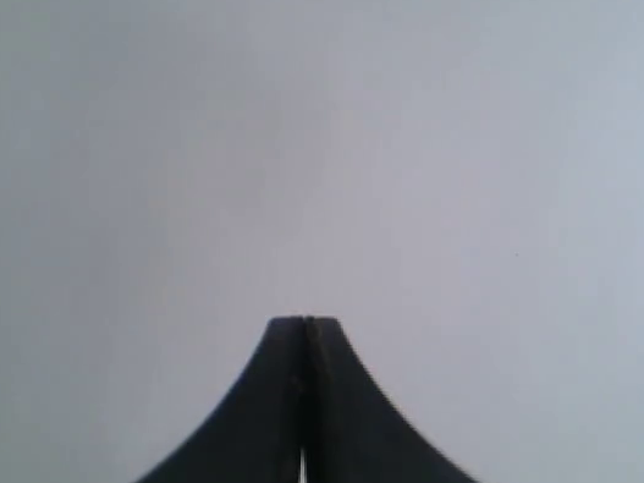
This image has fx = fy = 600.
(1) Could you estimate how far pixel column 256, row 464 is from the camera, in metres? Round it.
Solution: 0.07 metres
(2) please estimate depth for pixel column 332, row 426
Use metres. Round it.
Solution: 0.08 metres
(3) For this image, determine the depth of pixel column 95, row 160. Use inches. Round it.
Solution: 14 inches
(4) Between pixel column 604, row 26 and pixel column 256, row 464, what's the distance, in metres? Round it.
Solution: 0.39 metres
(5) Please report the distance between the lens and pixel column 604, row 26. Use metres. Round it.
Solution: 0.37 metres
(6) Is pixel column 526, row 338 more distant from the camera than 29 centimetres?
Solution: yes
